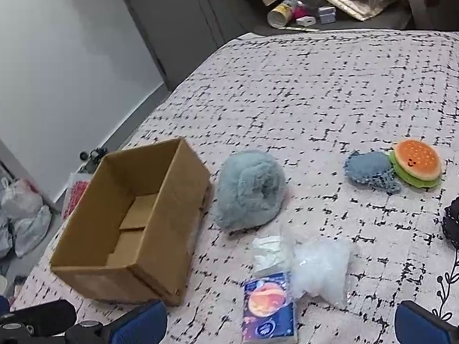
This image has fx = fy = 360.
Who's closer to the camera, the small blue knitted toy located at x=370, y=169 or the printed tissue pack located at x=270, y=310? the printed tissue pack
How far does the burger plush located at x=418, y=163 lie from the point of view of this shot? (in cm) 37.2 centimeters
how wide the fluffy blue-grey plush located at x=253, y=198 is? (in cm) 8.5 centimeters
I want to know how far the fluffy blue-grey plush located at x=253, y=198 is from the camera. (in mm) 399 millimeters
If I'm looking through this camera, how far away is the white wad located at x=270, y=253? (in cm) 36.3 centimeters
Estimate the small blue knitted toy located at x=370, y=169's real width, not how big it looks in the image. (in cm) 6.2 centimeters
